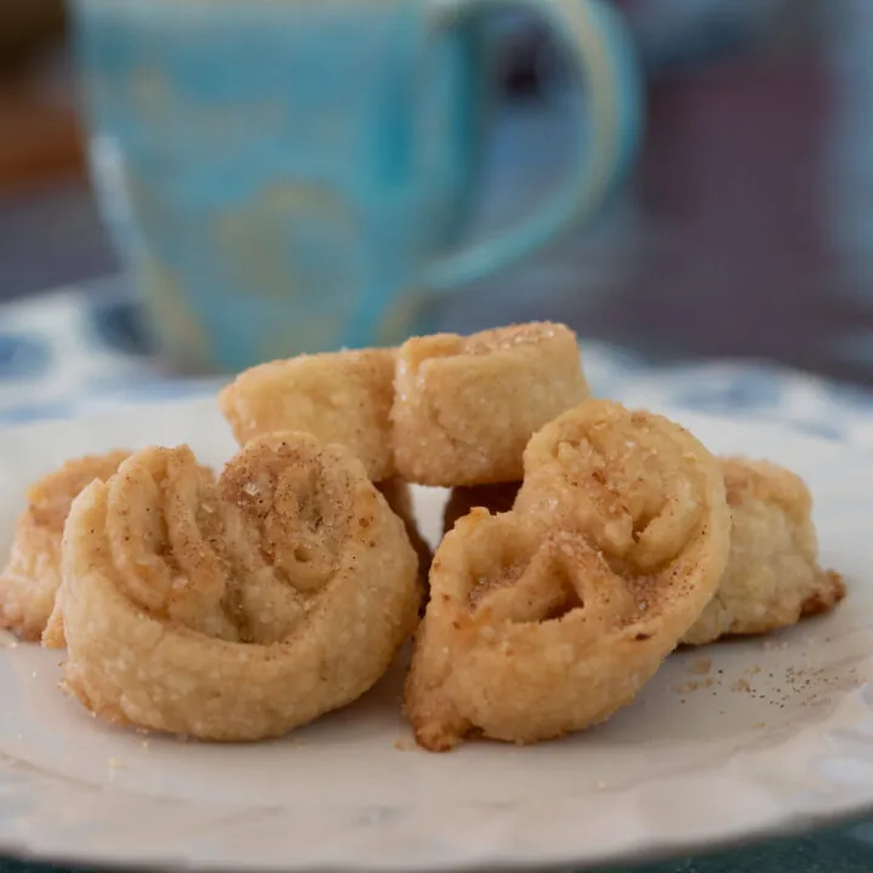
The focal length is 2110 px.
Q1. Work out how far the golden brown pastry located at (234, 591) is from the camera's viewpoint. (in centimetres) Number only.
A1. 29.8

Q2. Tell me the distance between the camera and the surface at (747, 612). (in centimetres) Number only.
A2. 32.2

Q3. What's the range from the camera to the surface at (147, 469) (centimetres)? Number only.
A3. 30.3

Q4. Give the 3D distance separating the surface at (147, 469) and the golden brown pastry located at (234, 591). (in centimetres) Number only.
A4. 2.2

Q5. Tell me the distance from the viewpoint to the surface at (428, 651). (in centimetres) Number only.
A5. 29.5

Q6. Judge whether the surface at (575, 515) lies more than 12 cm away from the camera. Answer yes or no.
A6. Yes

